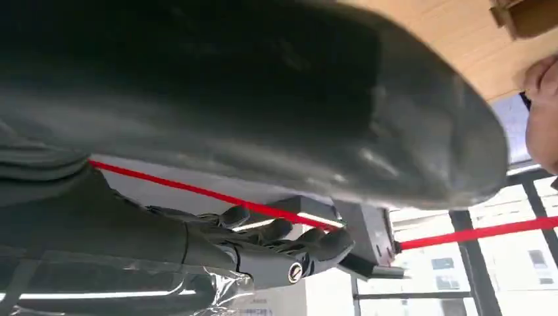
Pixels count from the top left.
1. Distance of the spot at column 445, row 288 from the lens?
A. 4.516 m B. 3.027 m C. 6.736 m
B
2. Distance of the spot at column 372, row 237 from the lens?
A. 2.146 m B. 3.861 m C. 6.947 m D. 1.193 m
D
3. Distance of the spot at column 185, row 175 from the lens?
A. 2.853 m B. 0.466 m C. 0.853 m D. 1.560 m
A
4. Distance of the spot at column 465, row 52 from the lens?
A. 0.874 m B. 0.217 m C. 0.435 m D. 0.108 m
C
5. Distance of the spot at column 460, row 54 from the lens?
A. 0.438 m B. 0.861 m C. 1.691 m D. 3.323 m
A
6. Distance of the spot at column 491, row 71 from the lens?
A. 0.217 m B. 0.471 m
B
